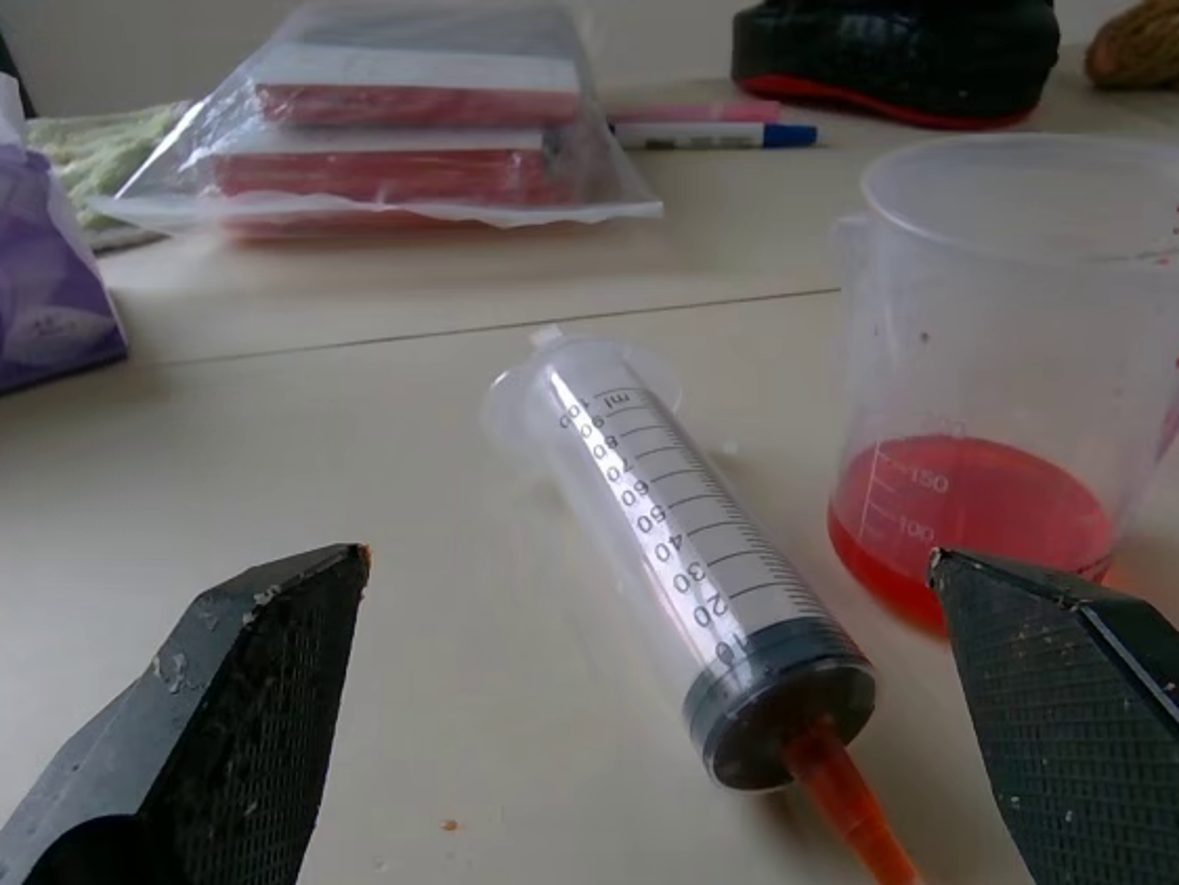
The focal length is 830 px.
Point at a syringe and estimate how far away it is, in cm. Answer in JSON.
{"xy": [770, 682], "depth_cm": 14.1}
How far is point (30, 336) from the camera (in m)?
0.300
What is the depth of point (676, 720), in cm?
17.3
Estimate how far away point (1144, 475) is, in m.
0.171
